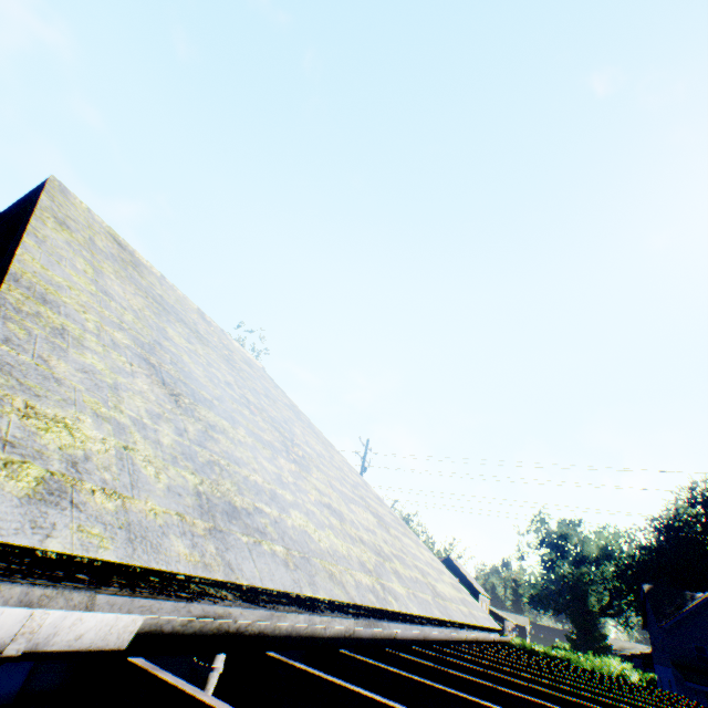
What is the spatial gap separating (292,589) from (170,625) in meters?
0.97

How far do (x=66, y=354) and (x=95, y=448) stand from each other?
28.4 inches

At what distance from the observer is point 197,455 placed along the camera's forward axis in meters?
2.29

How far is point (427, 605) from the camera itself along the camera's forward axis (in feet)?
13.9

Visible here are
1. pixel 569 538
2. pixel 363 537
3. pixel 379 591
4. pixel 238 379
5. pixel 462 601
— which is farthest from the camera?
pixel 569 538

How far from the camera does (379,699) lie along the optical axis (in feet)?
4.90

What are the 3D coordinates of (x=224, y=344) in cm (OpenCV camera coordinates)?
(-258, -19, 702)

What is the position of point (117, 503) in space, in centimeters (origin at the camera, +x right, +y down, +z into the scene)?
(-93, 59, 139)

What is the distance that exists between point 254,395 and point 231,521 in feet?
12.0

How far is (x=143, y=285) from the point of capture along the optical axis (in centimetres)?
498

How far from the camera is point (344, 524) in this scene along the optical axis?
156 inches

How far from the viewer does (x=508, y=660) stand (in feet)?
15.9

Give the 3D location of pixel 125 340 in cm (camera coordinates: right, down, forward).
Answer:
(-182, -11, 281)

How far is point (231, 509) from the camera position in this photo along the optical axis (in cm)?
211

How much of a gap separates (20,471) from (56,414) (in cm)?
41

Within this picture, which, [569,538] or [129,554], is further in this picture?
[569,538]

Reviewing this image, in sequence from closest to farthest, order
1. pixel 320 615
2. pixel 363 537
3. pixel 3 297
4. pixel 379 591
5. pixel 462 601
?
pixel 3 297
pixel 320 615
pixel 379 591
pixel 363 537
pixel 462 601

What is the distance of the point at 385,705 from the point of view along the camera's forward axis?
1.48 metres

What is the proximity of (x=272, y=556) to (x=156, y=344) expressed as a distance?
232 cm

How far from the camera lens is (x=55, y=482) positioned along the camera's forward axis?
123 cm

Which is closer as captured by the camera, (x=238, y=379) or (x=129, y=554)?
(x=129, y=554)

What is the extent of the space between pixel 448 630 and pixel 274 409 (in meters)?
4.03

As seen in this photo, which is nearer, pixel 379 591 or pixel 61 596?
pixel 61 596
